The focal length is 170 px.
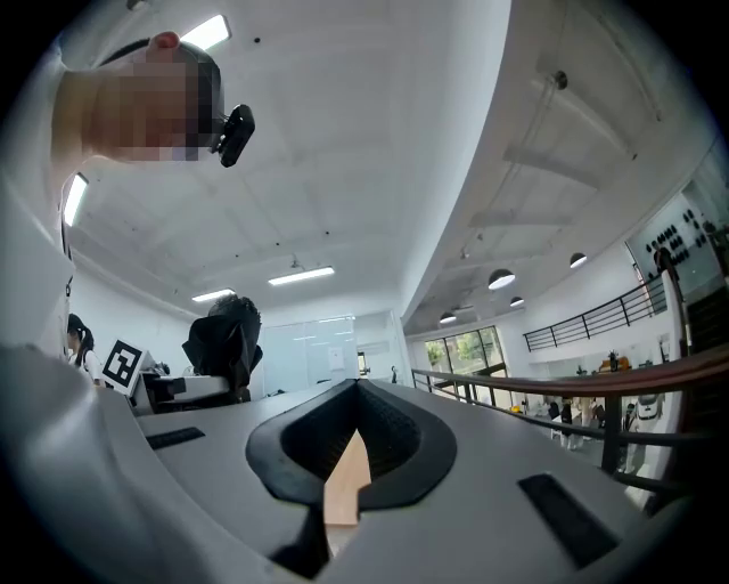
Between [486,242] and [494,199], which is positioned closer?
[494,199]

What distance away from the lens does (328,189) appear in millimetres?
1603

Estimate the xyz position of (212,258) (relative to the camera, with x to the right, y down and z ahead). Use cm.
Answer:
(-239.9, -51.8, 210.9)

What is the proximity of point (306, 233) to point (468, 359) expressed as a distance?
4505 millimetres

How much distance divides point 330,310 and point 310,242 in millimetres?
1068

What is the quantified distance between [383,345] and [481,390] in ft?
9.230

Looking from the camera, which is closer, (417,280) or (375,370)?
(417,280)

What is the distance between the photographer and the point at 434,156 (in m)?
0.780

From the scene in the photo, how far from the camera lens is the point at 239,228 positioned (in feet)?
5.891

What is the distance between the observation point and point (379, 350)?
3616 mm

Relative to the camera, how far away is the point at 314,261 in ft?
8.168

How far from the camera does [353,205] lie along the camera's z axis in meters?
1.839

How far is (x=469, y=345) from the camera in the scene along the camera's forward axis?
3922mm

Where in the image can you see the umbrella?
(226, 337)

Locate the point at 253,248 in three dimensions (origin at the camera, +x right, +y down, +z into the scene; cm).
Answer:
(-161.4, -62.1, 214.6)

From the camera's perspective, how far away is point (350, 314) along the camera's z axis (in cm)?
257.8

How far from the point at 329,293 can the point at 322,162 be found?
1.861m

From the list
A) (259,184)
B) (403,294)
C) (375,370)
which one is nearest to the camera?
(259,184)
